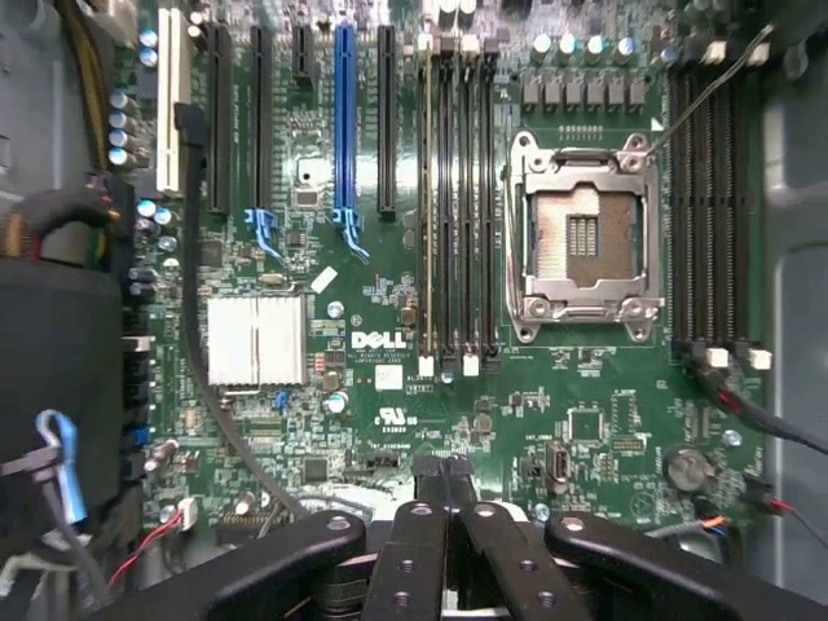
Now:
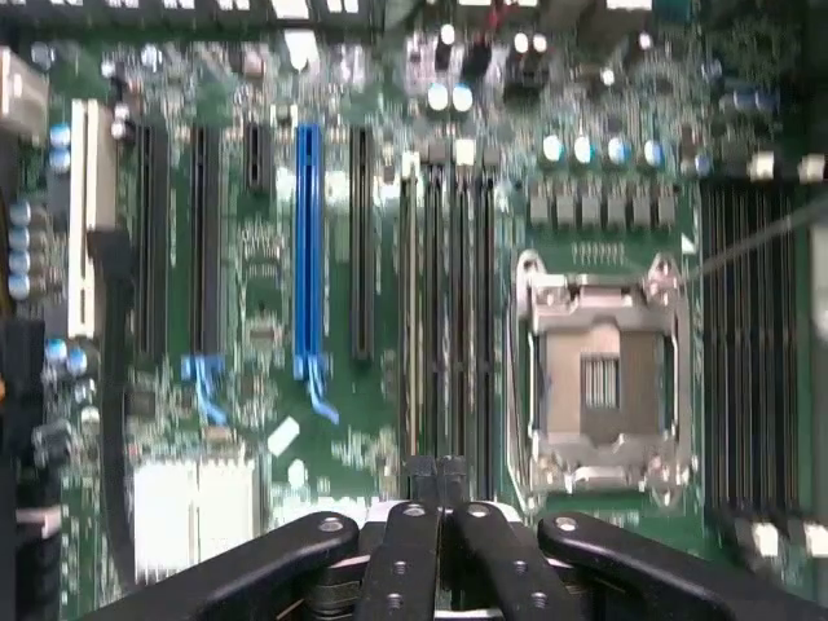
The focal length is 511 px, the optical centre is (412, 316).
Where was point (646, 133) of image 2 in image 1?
[621, 32]
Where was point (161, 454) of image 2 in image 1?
[226, 293]
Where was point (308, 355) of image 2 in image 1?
[345, 209]
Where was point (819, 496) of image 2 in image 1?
[766, 330]
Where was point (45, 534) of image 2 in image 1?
[139, 350]
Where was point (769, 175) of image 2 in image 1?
[720, 58]
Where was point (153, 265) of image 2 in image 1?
[221, 139]
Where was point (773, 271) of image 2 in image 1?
[728, 144]
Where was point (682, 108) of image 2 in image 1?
[653, 11]
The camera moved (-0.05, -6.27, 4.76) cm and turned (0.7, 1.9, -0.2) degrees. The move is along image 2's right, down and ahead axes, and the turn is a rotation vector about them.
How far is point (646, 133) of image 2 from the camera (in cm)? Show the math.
In image 1: (621, 32)
Lens distortion: small
Corrected for the turn = (621, 32) rotated by (-0.7, -1.9, 0.2) degrees = (601, 44)
Parallax in y = 44 - 133 = -89 px
Pixels from centre = 44 - 316 = -272 px
Depth = (focal length × move down - pixels from centre × move ahead) / parallax = (511 × (-6.27) - (-272) × 4.76) / (-89) = (-3203.97 - (-1294.72)) / (-89) = -1909.25 / (-89) = 21.5 cm
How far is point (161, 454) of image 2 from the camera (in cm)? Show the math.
In image 1: (226, 293)
Lens distortion: small
Corrected for the turn = (226, 293) rotated by (-0.7, -1.9, 0.2) degrees = (207, 298)
Parallax in y = 298 - 454 = -156 px
Pixels from centre = 298 - 316 = -18 px
Depth = (focal length × move down - pixels from centre × move ahead) / parallax = (511 × (-6.27) - (-18) × 4.76) / (-156) = (-3203.97 - (-85.68)) / (-156) = -3118.29 / (-156) = 20.0 cm
